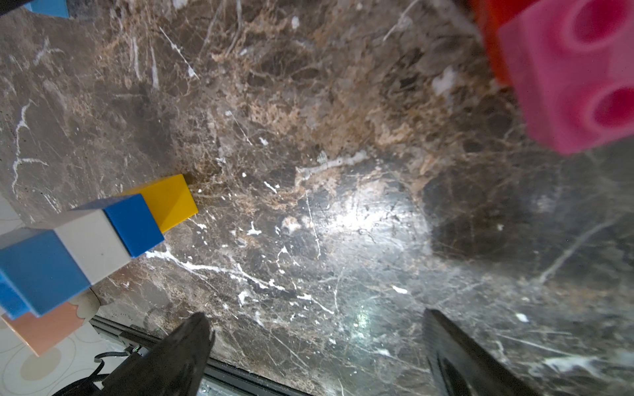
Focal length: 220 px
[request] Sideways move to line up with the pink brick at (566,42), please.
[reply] right: 1.9in
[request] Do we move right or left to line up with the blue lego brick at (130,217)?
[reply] left
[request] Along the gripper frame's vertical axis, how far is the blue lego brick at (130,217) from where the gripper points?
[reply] up: 0.8in
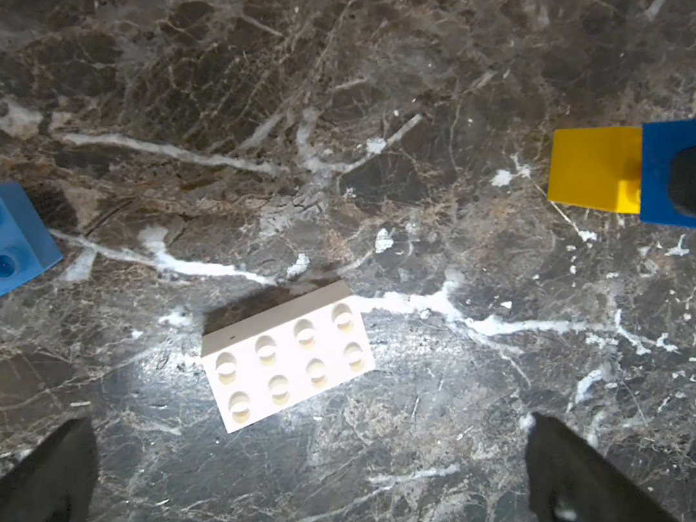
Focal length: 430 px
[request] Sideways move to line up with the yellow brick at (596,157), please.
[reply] right: 4.7in
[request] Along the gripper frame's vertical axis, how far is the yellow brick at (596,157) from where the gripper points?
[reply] up: 0.9in
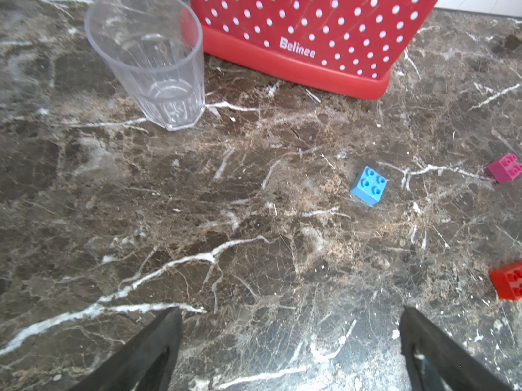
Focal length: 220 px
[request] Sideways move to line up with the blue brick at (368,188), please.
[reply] right: 3.7in
